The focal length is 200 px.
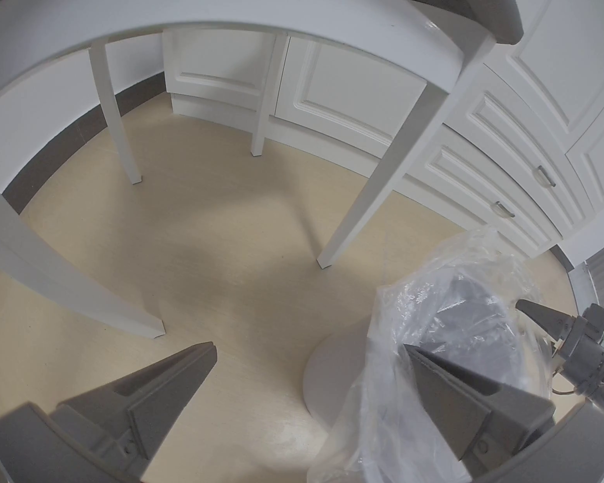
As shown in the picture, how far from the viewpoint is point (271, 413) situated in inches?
9.74

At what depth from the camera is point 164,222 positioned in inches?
14.70

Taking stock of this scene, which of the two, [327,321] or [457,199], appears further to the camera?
[457,199]

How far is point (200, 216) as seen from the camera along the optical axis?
402 mm

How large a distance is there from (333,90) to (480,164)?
0.458 meters

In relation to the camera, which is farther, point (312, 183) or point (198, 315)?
point (312, 183)

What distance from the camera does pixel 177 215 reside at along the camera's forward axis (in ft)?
1.280

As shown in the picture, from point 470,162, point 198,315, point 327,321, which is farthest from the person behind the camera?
point 470,162

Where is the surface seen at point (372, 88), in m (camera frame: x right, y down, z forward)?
(0.168, -0.368, 0.400)

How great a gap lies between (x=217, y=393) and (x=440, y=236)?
0.711m

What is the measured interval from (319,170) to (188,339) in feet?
1.735

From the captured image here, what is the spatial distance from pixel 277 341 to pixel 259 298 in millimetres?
82

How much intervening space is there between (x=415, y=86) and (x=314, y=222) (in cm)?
40.9

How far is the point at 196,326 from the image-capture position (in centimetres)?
29.2

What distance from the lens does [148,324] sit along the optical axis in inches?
8.73

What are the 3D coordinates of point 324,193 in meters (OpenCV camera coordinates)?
(0.060, -0.129, 0.531)

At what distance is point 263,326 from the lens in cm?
32.2

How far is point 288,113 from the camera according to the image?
508mm

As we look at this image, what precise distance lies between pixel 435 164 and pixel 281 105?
46.4 centimetres

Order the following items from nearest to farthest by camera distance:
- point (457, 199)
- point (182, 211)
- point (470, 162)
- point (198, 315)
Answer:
1. point (198, 315)
2. point (182, 211)
3. point (470, 162)
4. point (457, 199)

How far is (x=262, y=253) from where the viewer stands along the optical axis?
0.394m

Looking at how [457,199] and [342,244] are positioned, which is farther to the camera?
[457,199]

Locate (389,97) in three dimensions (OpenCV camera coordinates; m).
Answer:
(0.210, -0.351, 0.403)
